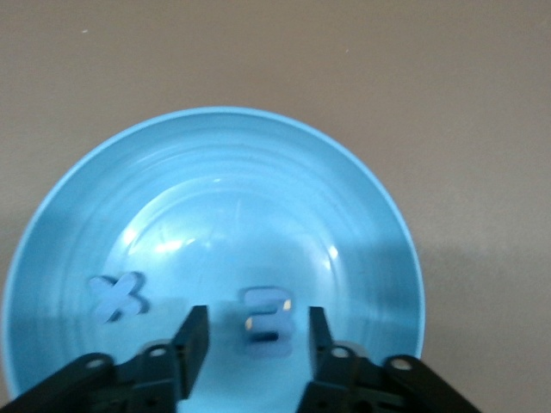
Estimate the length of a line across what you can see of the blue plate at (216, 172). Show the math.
Actual span ≈ 19.2 cm
Edge pixels: (13, 260), (417, 260)
Span in pixels = 417 − 13 = 404 px
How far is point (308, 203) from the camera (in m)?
0.185
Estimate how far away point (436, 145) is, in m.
0.206
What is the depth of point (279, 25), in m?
0.205
